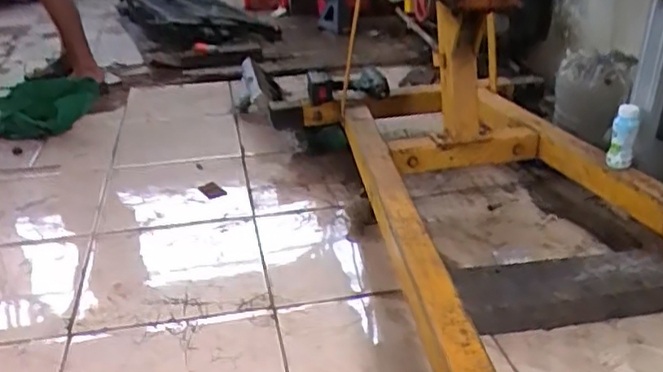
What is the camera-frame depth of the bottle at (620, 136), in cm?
143.6
